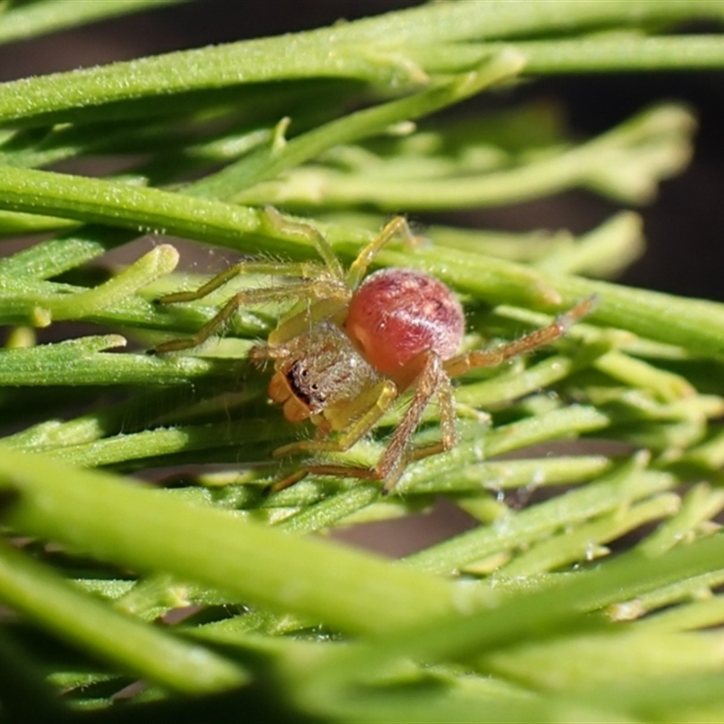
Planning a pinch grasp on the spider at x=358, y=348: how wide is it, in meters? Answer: 0.007 meters.
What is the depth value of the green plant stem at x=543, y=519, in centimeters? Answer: 3.4 centimeters.
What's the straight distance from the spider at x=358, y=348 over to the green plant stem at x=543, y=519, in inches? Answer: 0.4 inches.
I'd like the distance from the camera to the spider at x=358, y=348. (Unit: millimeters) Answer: 42 millimeters.
